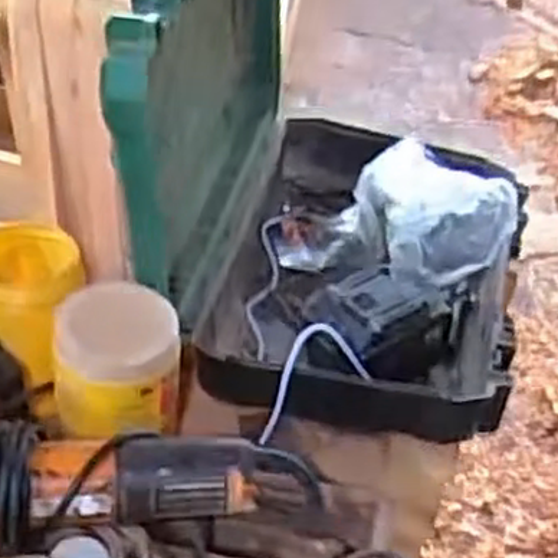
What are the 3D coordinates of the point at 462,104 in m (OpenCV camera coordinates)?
(0.481, -0.451, 2.700)

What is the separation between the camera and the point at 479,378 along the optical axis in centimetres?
82.4

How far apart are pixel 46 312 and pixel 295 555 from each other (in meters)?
0.27

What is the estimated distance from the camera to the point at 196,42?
2.914 ft

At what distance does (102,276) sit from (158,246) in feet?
0.43

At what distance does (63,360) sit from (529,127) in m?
2.09

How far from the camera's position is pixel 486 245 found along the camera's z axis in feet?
3.17

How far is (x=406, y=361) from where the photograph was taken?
34.60 inches

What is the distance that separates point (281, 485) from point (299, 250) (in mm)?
314

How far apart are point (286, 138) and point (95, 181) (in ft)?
0.79

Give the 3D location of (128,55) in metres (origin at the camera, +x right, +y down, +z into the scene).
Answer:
(-0.097, -0.142, 0.657)

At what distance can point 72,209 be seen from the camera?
0.86 m

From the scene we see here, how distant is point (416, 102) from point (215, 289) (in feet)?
6.27

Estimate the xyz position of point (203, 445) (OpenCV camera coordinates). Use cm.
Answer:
(-5.1, 11.2, 65.8)

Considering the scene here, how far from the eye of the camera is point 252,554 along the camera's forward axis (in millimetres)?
742

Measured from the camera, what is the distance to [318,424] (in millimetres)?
843

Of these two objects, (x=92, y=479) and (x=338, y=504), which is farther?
(x=338, y=504)

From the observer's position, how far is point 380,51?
267.9cm

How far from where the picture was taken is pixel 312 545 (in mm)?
734
